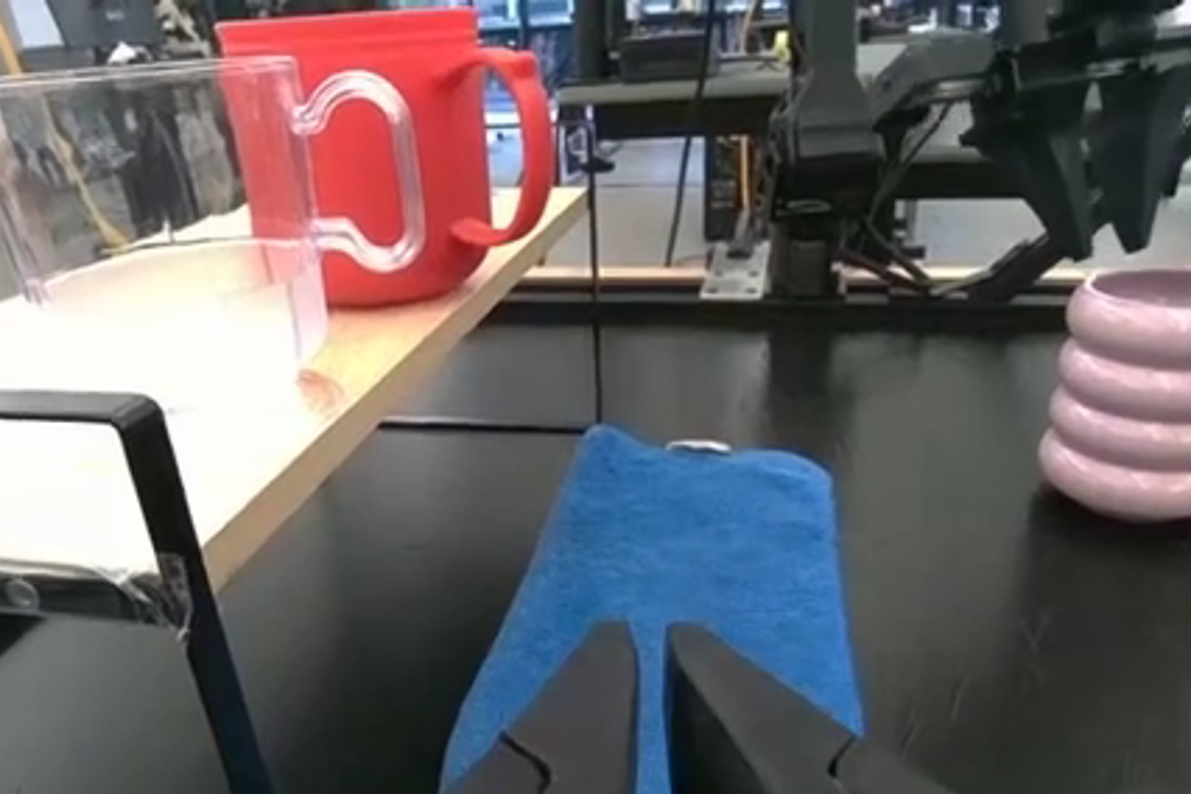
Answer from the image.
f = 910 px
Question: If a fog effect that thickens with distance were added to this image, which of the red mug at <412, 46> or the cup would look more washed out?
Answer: The red mug.

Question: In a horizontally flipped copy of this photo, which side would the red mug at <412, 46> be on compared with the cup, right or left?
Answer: Left.

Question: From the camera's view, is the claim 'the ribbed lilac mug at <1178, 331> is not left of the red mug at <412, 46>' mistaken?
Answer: No.

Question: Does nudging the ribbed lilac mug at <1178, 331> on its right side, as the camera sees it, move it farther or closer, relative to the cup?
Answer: Closer.

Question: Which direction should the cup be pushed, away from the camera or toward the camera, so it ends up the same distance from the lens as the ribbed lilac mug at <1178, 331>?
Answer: Away from the camera.

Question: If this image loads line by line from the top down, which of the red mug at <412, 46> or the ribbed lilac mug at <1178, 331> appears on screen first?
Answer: The red mug.

